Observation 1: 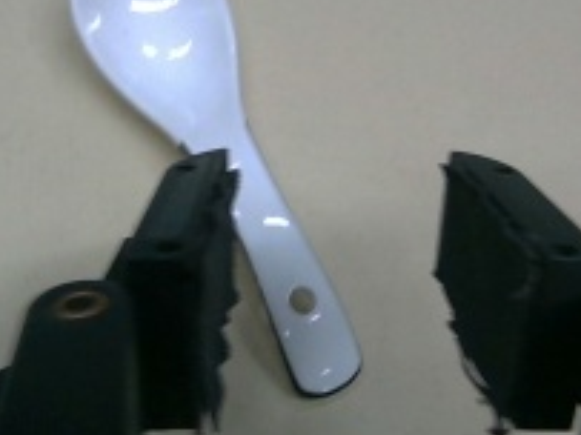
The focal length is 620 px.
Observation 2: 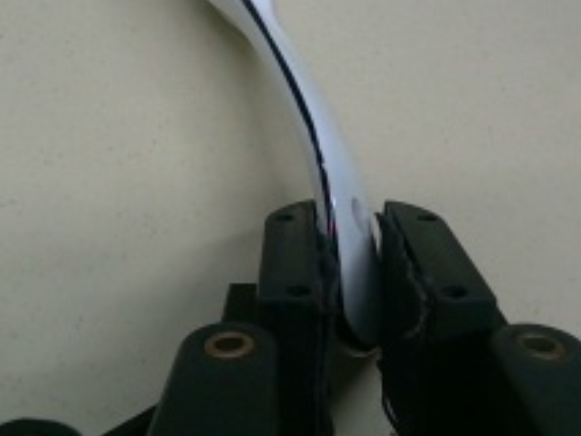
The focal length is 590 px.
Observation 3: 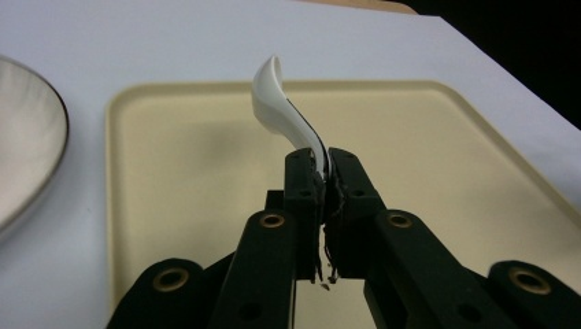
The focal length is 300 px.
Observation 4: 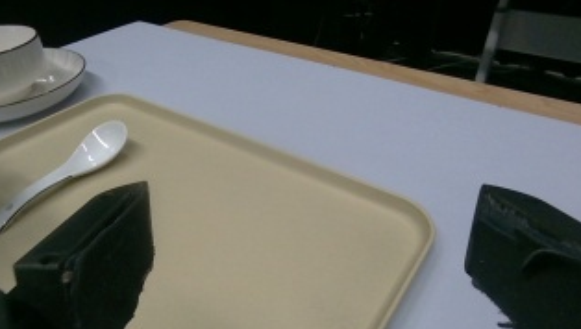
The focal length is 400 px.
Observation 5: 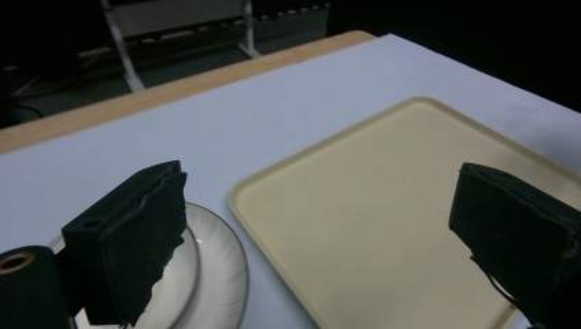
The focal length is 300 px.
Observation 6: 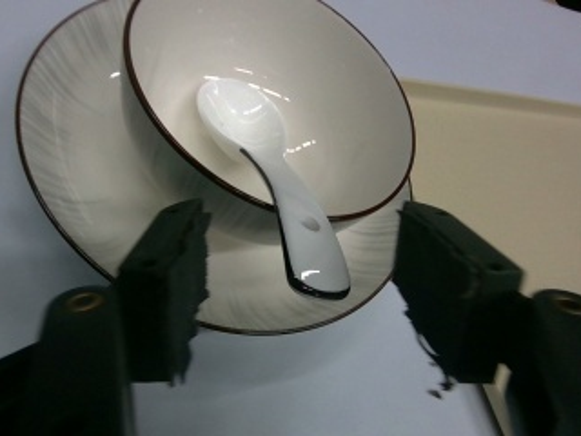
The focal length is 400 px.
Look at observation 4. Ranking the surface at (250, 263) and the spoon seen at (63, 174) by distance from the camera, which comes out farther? spoon seen at (63, 174)
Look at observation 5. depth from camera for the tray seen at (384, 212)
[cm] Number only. 33.0
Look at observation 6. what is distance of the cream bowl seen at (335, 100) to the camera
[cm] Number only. 18.6
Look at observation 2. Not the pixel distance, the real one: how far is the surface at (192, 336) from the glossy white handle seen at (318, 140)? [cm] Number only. 4.4
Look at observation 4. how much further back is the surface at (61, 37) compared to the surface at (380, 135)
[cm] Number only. 62.1
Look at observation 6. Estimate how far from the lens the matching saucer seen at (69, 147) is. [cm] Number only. 15.1
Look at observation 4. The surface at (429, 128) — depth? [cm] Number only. 40.2
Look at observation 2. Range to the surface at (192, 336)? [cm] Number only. 7.0
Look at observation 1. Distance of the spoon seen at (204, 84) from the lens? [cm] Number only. 16.9
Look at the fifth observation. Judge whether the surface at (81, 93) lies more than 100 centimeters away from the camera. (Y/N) Y
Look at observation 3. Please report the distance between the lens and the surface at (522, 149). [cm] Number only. 34.3
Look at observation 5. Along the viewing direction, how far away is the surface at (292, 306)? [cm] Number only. 25.8
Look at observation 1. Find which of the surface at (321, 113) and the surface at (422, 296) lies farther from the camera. surface at (321, 113)
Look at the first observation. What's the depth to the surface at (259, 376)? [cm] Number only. 14.3
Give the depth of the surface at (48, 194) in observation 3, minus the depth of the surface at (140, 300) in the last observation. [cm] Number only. 10.7
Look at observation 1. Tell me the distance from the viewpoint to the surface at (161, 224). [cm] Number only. 8.4
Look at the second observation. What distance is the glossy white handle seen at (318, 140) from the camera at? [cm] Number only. 10.1
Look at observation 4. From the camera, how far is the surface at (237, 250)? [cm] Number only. 26.8
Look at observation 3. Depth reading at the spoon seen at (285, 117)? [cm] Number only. 11.9
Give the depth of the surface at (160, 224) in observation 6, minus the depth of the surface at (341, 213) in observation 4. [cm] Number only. -21.1
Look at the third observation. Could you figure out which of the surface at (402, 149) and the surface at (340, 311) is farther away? surface at (402, 149)
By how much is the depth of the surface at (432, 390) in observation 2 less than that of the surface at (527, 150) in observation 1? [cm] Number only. 11.7
